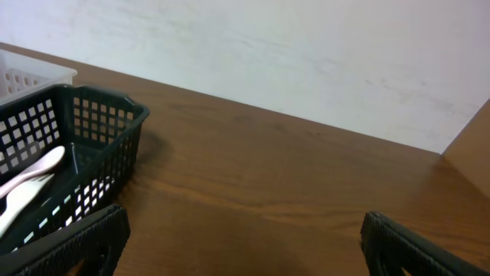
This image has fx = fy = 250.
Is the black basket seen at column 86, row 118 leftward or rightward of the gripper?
Left, I think.
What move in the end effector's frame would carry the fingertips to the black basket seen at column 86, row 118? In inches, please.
The hand-frame displacement from the fingertips to the black basket seen at column 86, row 118 is 8.3 in left, 1.7 in down and 9.3 in forward.
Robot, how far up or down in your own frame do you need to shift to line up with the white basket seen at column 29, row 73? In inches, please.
Approximately 0.3 in up.
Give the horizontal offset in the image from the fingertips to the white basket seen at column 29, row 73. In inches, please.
Looks like 11.8 in left.
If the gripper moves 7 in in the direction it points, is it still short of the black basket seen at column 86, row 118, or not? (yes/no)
Yes.
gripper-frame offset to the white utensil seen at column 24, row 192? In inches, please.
Shift 9.1 in left, 3.6 in down and 5.4 in forward.
